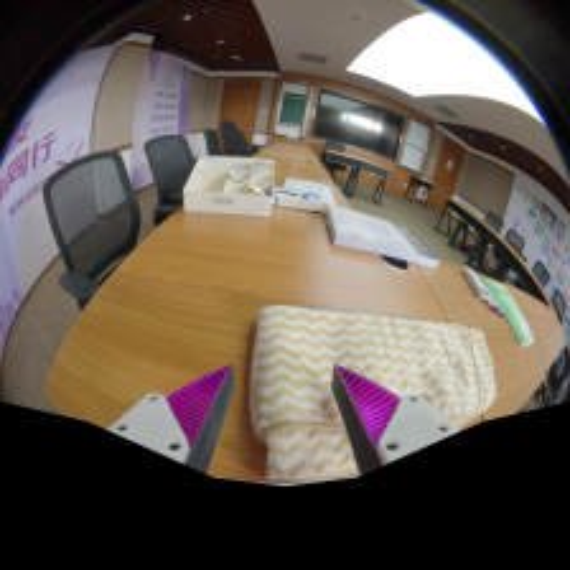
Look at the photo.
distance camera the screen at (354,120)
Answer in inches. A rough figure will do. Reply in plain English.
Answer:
The range from the camera to the screen at (354,120) is 162 inches.
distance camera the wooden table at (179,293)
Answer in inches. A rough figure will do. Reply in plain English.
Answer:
The range from the camera to the wooden table at (179,293) is 11 inches.
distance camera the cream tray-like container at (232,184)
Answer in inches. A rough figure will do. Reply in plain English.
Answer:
The range from the camera to the cream tray-like container at (232,184) is 19 inches.
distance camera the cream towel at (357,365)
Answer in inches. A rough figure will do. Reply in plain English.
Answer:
The range from the camera to the cream towel at (357,365) is 8 inches.
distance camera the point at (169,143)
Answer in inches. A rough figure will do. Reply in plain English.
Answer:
The range from the camera to the point at (169,143) is 41 inches.
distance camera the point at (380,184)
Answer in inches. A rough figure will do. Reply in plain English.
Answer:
The range from the camera to the point at (380,184) is 143 inches.
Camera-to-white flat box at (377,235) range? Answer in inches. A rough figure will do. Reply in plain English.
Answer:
The white flat box at (377,235) sits 19 inches from the camera.
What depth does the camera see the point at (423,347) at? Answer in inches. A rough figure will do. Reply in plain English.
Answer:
The depth of the point at (423,347) is 9 inches.
